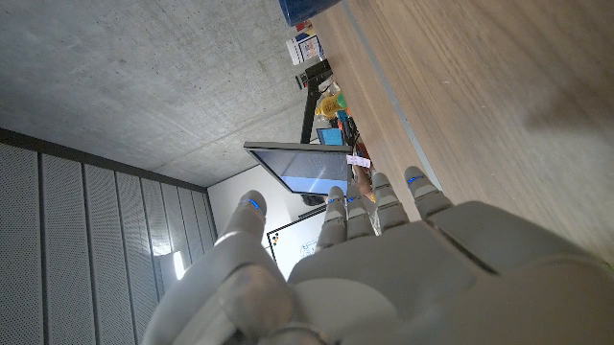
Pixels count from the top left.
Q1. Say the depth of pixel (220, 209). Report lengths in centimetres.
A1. That's 260.7 centimetres.

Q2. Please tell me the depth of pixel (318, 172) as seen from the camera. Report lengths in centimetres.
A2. Looks like 87.9 centimetres.

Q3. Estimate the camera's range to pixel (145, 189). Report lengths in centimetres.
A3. Approximately 182.8 centimetres.

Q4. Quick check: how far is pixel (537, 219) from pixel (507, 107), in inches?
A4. It's about 3.0 inches.

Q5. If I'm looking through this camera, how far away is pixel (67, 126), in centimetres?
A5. It's 121.7 centimetres away.

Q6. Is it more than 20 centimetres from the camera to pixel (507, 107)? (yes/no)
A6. no

